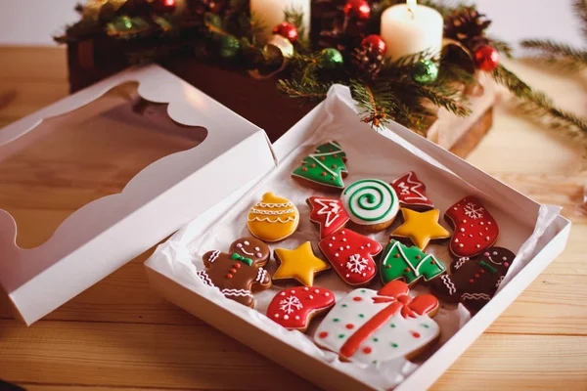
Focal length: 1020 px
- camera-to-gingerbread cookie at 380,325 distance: 76.1 cm
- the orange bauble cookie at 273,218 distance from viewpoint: 86.0 cm
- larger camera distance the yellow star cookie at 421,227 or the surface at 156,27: the surface at 156,27
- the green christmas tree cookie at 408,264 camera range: 81.9 cm
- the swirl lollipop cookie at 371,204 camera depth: 86.8 cm
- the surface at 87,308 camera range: 84.9 cm
